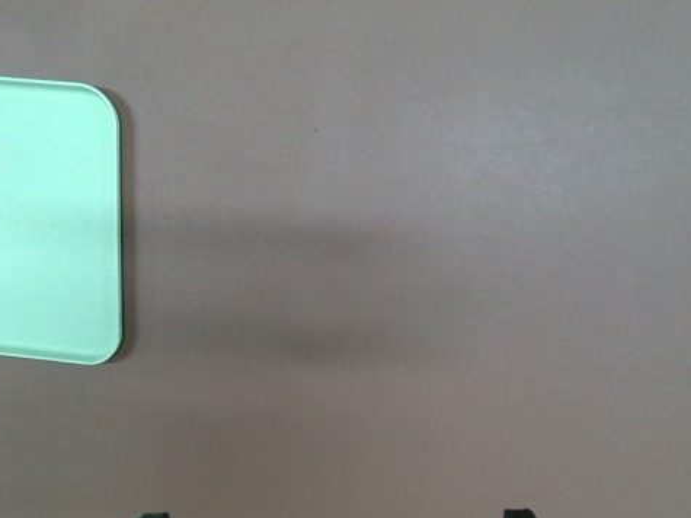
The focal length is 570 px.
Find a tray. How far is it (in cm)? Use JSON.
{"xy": [12, 159], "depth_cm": 52.7}
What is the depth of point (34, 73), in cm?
51.0
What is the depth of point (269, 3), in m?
0.479
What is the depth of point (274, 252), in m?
0.526
